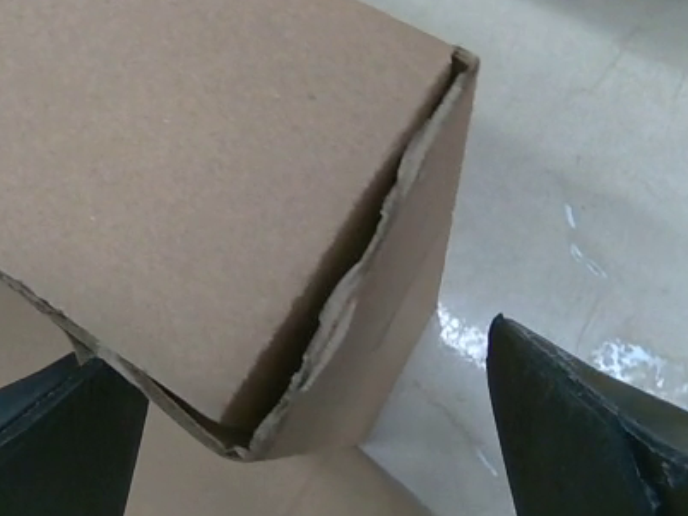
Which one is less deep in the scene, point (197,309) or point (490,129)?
Point (197,309).
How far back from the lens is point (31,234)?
Approximately 9.3 cm.
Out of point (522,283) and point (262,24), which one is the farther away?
Point (522,283).
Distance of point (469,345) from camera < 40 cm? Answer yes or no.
Yes.
